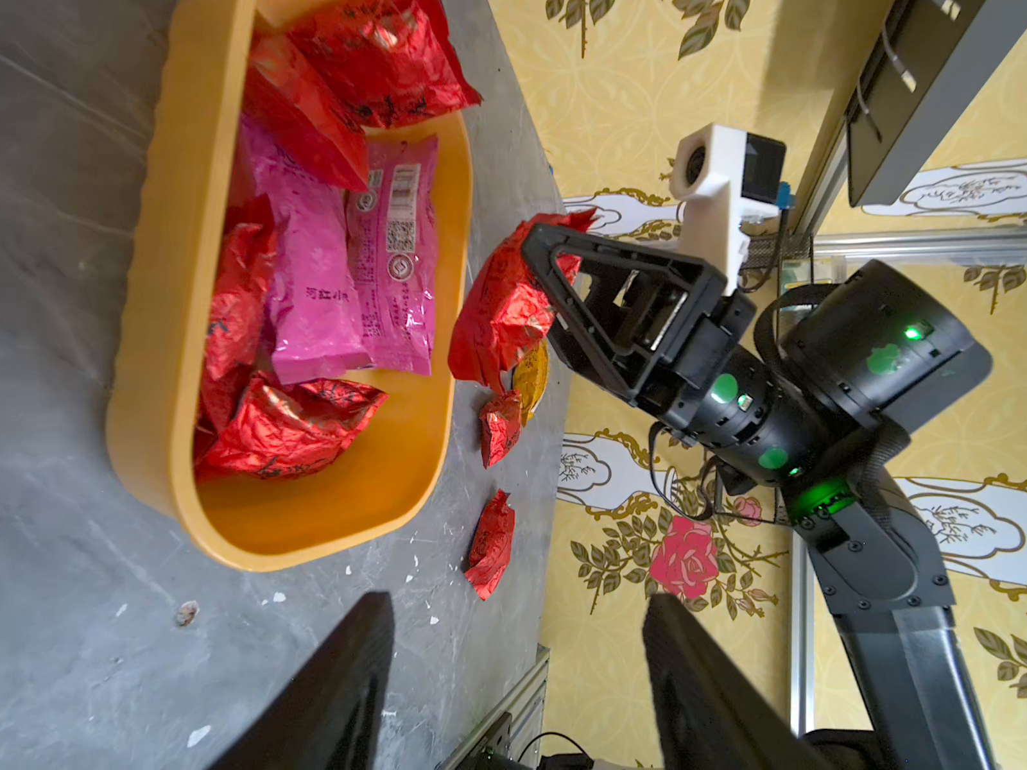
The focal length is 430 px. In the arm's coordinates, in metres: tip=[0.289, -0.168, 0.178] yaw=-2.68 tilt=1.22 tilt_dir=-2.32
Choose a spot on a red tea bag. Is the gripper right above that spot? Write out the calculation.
Red tea bag: at (493, 536)
Where the gripper would land: (188, 529)
Error right in the image ≈ 0.325 m
Error up in the image ≈ -0.165 m
Image right, in the arm's axes = (cos(yaw), sin(yaw)) = (cos(-2.68), sin(-2.68)) = (-0.895, -0.445)
Image up, in the arm's axes = (-sin(yaw), cos(yaw)) = (0.445, -0.895)
Move = error right × image right + error up × image up = 0.325 × (-0.895, -0.445) + (-0.165) × (0.445, -0.895) = (-0.364, 0.003) m
New position = tip + move = (0.289, -0.168) + (-0.364, 0.003) = (-0.075, -0.165) m
Distance to move = √((-0.364)² + 0.003²) = 0.364 m
Lined up (within 0.02 m)? 0.364 ≥ 0.02, so no
